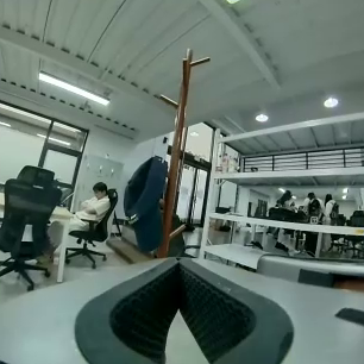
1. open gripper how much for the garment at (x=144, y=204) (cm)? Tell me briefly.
Approximately 11.7 cm.
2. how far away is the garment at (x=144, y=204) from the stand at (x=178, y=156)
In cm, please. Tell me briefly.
About 21.4 cm, straight-line.
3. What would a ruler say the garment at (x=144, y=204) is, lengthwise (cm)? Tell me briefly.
Roughly 26.9 cm.
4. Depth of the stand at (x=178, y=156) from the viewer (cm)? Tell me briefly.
Looks like 62.2 cm.
